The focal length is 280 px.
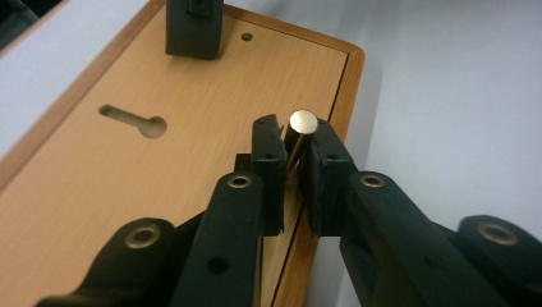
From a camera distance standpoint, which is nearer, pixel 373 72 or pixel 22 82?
pixel 373 72

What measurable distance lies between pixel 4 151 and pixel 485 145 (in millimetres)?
319

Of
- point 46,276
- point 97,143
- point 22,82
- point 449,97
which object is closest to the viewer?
point 46,276

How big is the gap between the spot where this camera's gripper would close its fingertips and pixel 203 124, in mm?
42

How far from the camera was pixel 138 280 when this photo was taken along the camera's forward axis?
4.9cm

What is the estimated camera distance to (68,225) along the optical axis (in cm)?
10.1

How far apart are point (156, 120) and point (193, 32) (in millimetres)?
56

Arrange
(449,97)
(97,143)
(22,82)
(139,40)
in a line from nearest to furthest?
(97,143), (449,97), (139,40), (22,82)

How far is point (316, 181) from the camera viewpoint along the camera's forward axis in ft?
0.278

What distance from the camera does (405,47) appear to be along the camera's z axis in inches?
6.65

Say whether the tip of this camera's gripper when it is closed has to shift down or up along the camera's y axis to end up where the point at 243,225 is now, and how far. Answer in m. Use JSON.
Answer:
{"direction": "down", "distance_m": 0.020}

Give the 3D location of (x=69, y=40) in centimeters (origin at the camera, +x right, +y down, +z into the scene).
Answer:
(-22.5, -12.7, 30.7)

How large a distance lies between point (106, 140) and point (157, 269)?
90 mm

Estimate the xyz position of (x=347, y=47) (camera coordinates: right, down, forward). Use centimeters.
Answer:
(4.5, -6.3, 16.5)

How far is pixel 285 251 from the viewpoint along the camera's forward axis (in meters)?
0.096

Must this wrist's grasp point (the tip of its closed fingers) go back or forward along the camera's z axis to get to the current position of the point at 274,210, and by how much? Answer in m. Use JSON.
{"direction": "back", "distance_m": 0.023}

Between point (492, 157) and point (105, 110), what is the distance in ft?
0.577

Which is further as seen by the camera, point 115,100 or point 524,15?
point 524,15

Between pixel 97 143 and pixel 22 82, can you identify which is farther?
pixel 22 82

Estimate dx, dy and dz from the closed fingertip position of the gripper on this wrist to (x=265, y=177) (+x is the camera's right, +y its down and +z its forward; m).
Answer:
(-0.006, 0.012, -0.026)

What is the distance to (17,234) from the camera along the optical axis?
0.099 meters

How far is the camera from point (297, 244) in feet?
0.318

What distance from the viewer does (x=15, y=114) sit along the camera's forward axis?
0.244 m

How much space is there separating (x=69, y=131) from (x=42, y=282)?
0.063 m

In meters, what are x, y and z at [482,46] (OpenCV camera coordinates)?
(0.118, -0.060, 0.154)

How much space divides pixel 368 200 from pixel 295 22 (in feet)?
0.603

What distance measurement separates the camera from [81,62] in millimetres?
271
